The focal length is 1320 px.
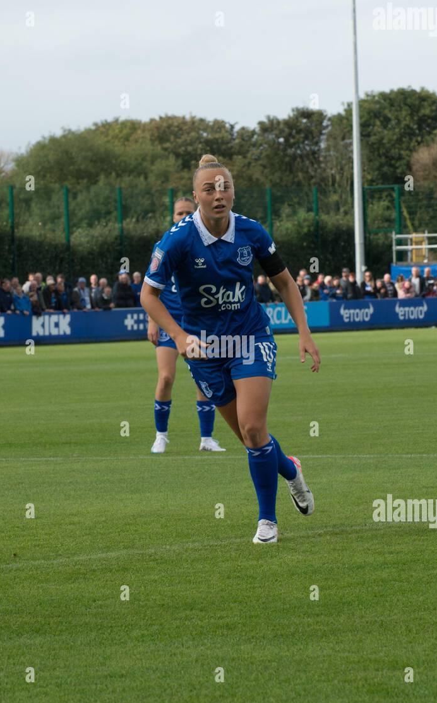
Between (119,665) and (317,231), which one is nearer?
(119,665)

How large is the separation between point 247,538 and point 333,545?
1.88ft

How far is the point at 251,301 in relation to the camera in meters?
8.19

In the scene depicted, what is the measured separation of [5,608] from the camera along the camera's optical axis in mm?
6432

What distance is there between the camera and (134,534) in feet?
27.3

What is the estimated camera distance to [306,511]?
858 centimetres

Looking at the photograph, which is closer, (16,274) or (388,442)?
(388,442)

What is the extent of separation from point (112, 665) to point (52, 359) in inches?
956

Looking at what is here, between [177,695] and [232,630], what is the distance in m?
0.94

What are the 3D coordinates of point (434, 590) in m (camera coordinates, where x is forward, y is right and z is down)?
(6.51, 1.07, 1.18)

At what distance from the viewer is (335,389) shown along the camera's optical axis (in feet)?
64.3

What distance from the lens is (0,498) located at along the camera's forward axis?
395 inches

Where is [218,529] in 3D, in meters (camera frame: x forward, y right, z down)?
(8.42, 0.00, 1.14)

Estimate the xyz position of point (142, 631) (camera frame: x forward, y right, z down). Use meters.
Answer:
(5.90, -0.34, 1.26)

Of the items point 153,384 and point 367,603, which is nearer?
point 367,603

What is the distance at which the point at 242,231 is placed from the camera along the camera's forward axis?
809 centimetres

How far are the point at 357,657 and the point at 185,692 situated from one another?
0.80 meters

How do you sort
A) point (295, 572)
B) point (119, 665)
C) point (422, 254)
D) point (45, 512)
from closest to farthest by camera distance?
point (119, 665) < point (295, 572) < point (45, 512) < point (422, 254)

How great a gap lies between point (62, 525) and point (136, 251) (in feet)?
131

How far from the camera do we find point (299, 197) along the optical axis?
51621mm

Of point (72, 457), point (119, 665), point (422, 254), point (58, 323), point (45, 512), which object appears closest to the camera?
point (119, 665)

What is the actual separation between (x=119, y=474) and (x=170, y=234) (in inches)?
147

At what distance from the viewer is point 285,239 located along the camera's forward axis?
50.9 meters
